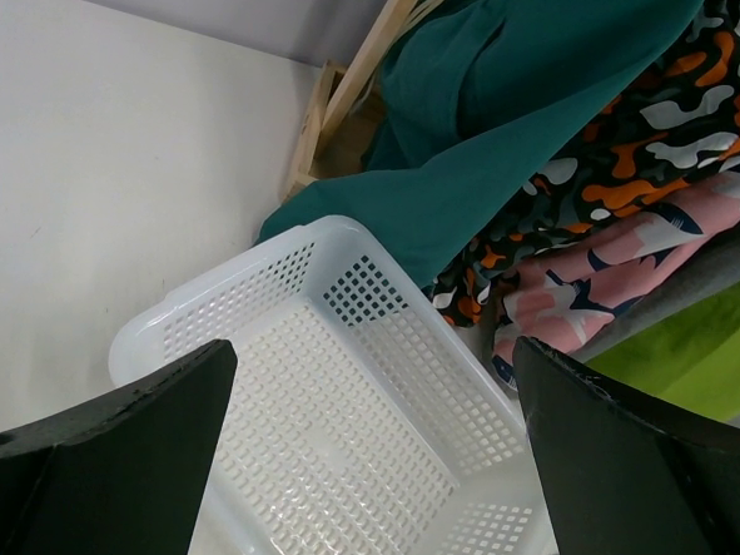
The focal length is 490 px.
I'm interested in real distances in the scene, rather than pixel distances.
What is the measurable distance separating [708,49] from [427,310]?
0.979 feet

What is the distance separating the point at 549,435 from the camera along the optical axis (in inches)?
4.58

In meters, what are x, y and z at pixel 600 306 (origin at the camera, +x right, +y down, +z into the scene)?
(0.220, 0.028, 0.461)

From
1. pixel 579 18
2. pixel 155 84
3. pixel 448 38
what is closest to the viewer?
pixel 579 18

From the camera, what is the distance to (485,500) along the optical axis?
18.95 inches

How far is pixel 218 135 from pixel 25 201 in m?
0.213

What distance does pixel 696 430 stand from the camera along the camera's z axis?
0.074 metres

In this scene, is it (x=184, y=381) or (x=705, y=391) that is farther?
(x=705, y=391)

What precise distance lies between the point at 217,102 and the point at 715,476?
2.079 feet

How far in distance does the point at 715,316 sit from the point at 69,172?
65.3 centimetres

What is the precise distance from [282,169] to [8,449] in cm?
56.1

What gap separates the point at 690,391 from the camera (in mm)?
524

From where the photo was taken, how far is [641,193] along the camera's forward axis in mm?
381

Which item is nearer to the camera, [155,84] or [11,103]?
[11,103]

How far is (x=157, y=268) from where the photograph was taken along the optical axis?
470 mm

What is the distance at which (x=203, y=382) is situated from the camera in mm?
123

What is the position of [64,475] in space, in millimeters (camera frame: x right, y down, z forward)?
(-43, 28, 69)

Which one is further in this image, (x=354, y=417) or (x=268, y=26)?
(x=268, y=26)

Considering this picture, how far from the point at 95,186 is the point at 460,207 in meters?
0.350

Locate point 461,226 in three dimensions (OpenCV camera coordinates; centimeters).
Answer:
(8.0, -4.5, 42.9)

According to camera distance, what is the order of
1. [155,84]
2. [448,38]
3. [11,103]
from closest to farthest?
1. [448,38]
2. [11,103]
3. [155,84]

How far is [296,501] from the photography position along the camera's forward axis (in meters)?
0.431

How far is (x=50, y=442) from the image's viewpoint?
0.071m
